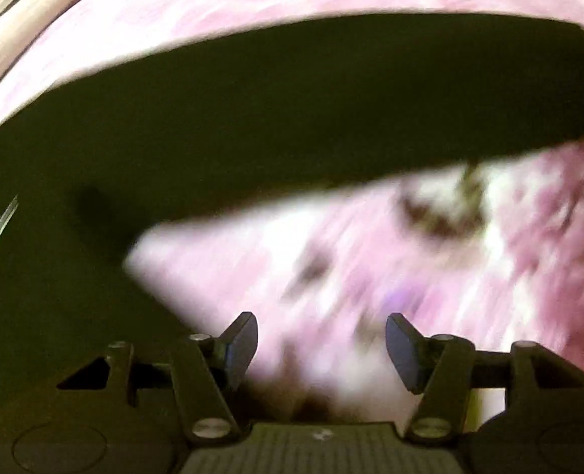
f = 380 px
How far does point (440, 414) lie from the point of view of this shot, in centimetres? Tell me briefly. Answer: I'd estimate 6.2 cm.
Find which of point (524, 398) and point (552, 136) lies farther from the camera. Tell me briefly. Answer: point (552, 136)
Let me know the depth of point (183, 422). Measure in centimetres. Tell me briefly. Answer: I'd say 6.4 cm.
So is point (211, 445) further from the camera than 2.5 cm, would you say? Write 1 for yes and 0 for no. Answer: 1
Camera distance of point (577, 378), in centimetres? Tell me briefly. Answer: Somewhere near 6.4 cm.
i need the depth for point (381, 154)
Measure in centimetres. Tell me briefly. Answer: 23.5 cm.
